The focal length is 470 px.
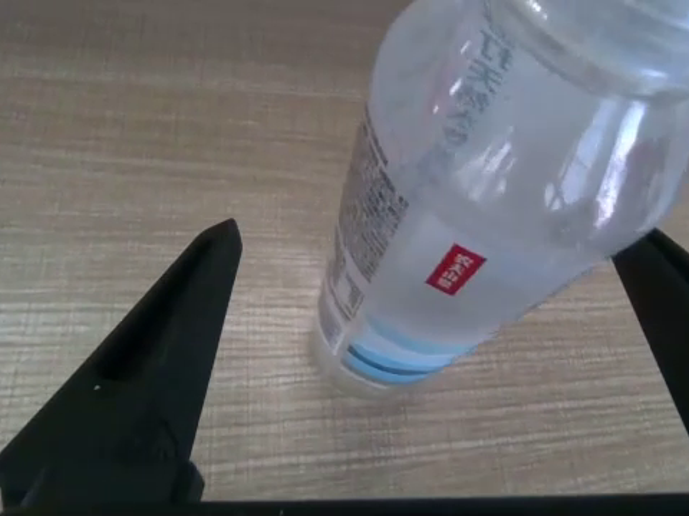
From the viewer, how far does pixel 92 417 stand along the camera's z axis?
7.1cm

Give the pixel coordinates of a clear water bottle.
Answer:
(471, 214)

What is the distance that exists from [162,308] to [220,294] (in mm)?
17

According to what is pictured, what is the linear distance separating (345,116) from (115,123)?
11.6 centimetres

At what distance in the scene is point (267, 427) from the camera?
0.193 metres

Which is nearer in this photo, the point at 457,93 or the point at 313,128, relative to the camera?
the point at 457,93

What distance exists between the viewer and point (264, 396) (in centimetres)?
19.8

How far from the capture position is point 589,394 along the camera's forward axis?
0.723 ft

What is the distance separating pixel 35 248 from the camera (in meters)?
0.208

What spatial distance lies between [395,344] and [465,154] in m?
0.066

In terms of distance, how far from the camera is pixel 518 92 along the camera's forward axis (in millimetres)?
61

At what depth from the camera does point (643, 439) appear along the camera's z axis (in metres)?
0.216

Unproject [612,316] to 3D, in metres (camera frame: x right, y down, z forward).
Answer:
(0.144, 0.031, 0.240)

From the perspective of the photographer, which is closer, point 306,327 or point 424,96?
point 424,96

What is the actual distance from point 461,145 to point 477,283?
0.028 metres

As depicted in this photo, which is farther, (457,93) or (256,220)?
(256,220)

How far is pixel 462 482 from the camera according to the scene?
0.196 meters

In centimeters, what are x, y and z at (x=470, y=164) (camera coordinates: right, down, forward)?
(1.9, -1.4, 6.8)
